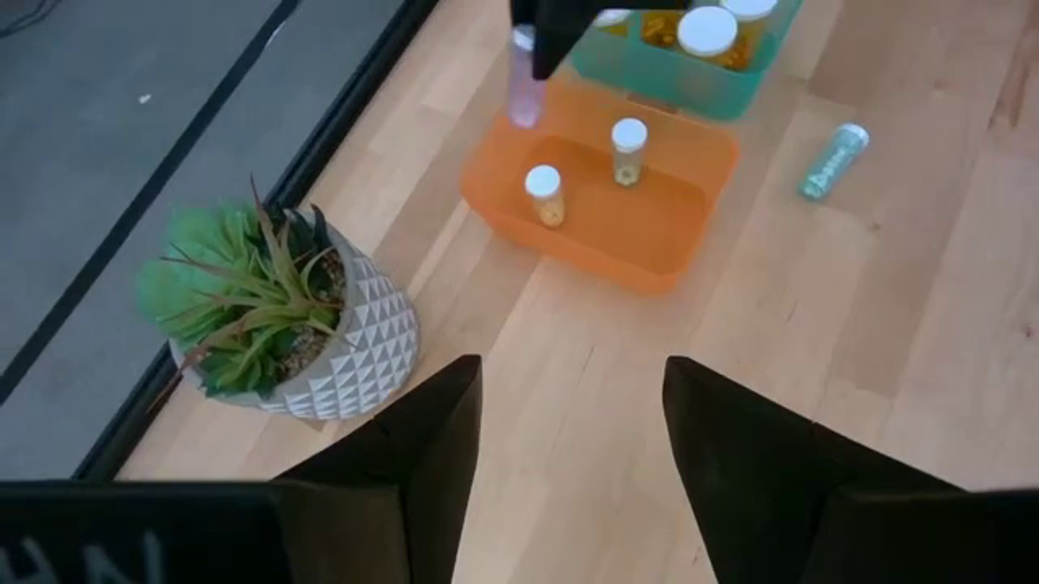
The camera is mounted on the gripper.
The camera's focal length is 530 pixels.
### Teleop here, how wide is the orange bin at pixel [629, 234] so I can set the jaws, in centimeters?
13.5 cm wide.

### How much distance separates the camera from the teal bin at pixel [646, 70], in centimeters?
About 45.4 cm from the camera.

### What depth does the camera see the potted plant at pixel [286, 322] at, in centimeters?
It's 30.3 cm away.

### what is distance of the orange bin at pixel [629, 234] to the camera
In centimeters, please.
Close to 44.6 cm.

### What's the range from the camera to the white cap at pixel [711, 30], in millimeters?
It's roughly 420 mm from the lens.

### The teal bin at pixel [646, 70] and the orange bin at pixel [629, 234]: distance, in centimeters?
Best guess: 14.5 cm.

